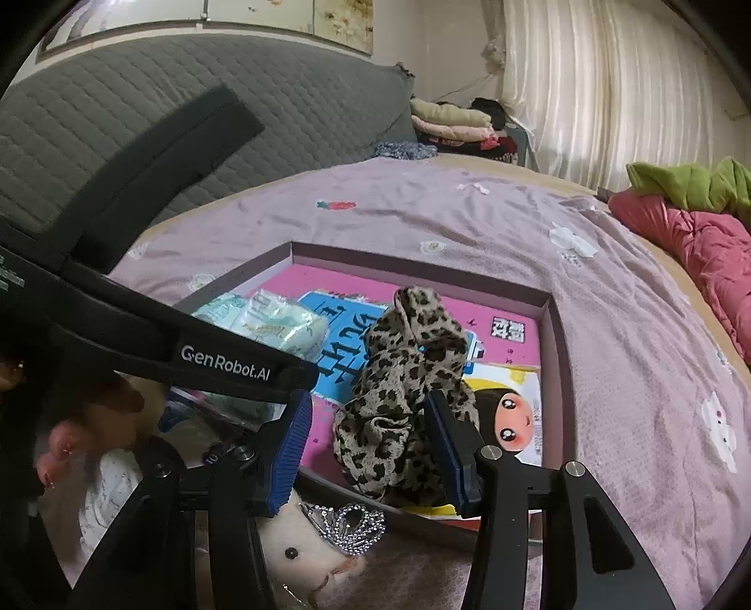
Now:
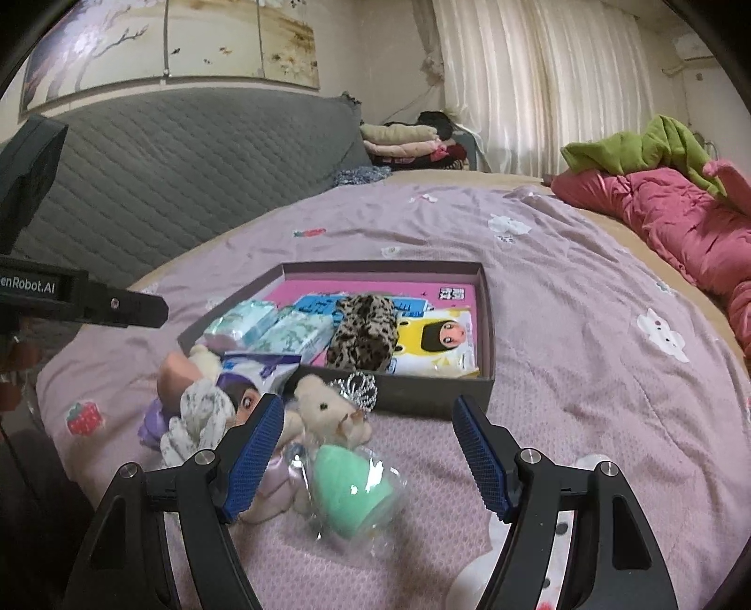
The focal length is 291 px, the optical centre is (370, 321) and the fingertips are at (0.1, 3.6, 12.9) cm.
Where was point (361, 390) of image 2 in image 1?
[357, 535]
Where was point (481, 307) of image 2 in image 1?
[547, 360]
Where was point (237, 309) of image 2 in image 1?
[213, 307]
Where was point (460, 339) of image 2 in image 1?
[524, 436]
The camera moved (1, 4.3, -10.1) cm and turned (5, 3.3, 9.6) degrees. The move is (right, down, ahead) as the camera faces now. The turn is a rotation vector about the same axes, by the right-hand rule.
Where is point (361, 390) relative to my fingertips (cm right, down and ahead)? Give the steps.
In image 1: (357, 535)
Lens distortion: too large to triangulate
Depth by eye ≈ 18.2 cm
Right of the camera = (x − centre x) × depth / focal length = (361 − 370) × 18.2 / 291 = -0.6 cm
Down from the camera = (y − centre y) × depth / focal length = (390 − 321) × 18.2 / 291 = 4.3 cm
From the fingertips = (right, down, depth) − fingertips = (-0.6, 4.3, 18.2) − (0.1, 3.6, 12.9) = (-0.7, 0.7, 5.3) cm
Between the fingers? no
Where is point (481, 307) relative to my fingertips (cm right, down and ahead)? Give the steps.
In image 1: (547, 360)
Lens distortion: too large to triangulate
Depth by eye ≈ 29.3 cm
Right of the camera ≈ 11.8 cm
Down from the camera ≈ -1.5 cm
From the fingertips = (right, down, depth) − fingertips = (11.8, -1.5, 29.3) − (0.1, 3.6, 12.9) = (11.7, -5.1, 16.4) cm
Between the fingers? no
